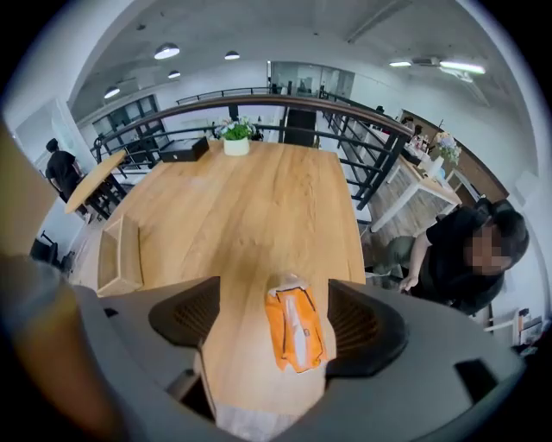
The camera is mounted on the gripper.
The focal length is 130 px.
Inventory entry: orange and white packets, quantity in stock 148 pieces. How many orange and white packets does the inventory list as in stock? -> 148 pieces
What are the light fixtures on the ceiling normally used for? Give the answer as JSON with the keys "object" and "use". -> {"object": "ceiling lights", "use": "lighting up the room"}
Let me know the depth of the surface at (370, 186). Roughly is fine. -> Maybe 1.07m.
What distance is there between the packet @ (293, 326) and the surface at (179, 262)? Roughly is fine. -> About 0.31m apart.
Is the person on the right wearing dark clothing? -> Yes, a black top.
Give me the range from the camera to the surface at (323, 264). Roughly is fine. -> It's 0.31m away.
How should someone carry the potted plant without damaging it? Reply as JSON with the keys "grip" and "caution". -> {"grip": "hold the pot from both sides or underneath", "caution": "keep it upright and don't pull on the leaves"}
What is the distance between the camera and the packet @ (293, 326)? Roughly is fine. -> Looks like 0.17m.
